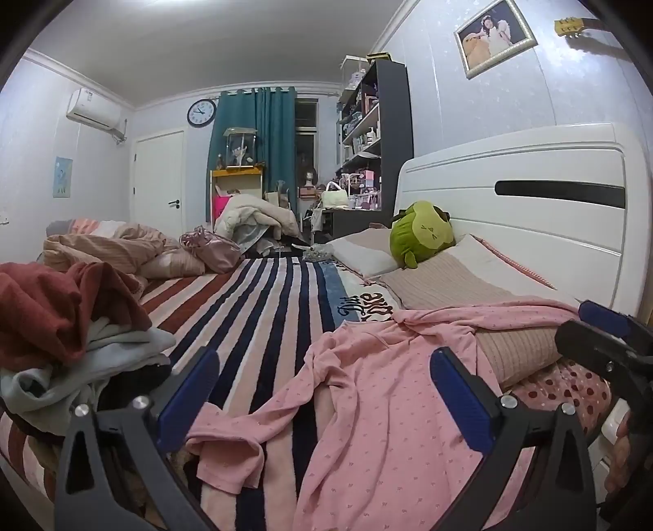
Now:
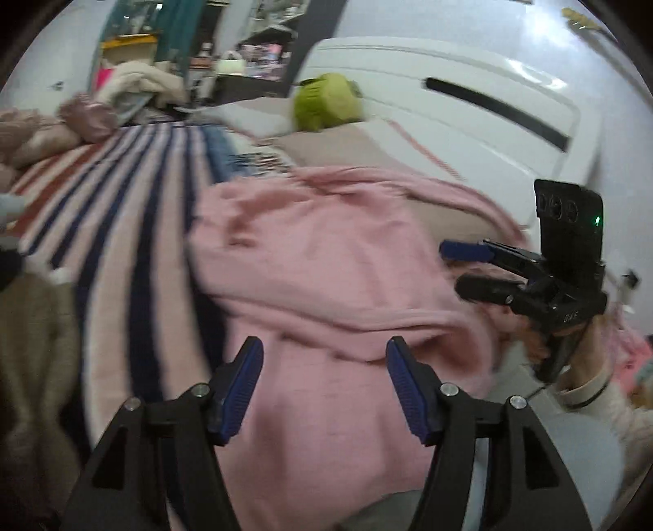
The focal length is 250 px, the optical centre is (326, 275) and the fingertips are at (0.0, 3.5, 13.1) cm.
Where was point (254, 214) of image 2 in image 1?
[351, 360]
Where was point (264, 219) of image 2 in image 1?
[359, 363]
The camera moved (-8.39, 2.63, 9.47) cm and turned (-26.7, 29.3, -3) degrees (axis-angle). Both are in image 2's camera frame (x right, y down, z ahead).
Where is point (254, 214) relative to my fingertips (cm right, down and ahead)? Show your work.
Same point in image 1: (351, 360)
Lens distortion: too large to triangulate
Depth by eye ≈ 32.9 cm
Right of the camera ≈ -9.9 cm
Down from the camera ≈ -8.4 cm
Offset = (right, down, depth) - fingertips = (-9.9, -8.4, 32.9) - (0.0, 3.5, 13.1) = (-9.9, -11.9, 19.8) cm
If I closed now, would that point be between the fingertips? no
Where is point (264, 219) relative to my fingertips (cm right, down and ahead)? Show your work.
Same point in image 1: (359, 363)
Lens distortion: too large to triangulate
Depth by eye ≈ 33.3 cm
Right of the camera ≈ -8.6 cm
Down from the camera ≈ -7.8 cm
Offset = (right, down, depth) - fingertips = (-8.6, -7.8, 33.3) - (0.0, 3.5, 13.1) = (-8.6, -11.3, 20.2) cm
If I closed now, would that point be between the fingertips? no
